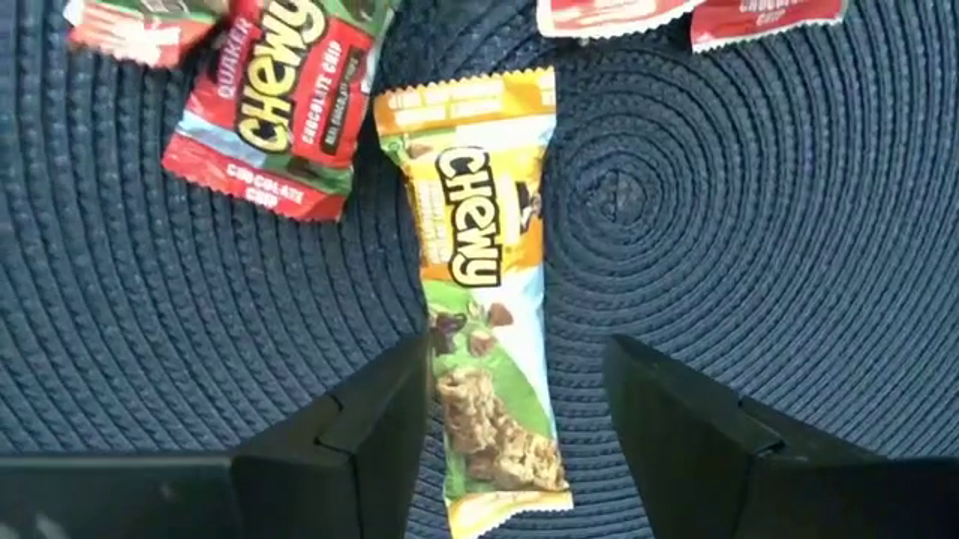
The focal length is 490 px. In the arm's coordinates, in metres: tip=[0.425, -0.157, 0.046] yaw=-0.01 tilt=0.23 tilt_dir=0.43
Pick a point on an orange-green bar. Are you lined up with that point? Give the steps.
Orange-green bar: at (477, 307)
Where the gripper would land: (503, 324)
Gap right in the image ≈ -0.007 m
Gap up in the image ≈ 0.005 m
Image right, in the arm's axes = (cos(yaw), sin(yaw)) = (cos(-0.01), sin(-0.01)) = (1.000, -0.010)
Image up, in the arm's axes = (-sin(yaw), cos(yaw)) = (0.010, 1.000)
Move = gap right × image right + gap up × image up = -0.007 × (1.000, -0.010) + 0.005 × (0.010, 1.000) = (-0.007, 0.005) m
Target = tip + move = (0.425, -0.157) + (-0.007, 0.005) = (0.418, -0.152) m
Length of the move = √((-0.007)² + 0.005²) = 0.009 m
Lined up (within 0.02 m)? 0.009 < 0.02, so yes
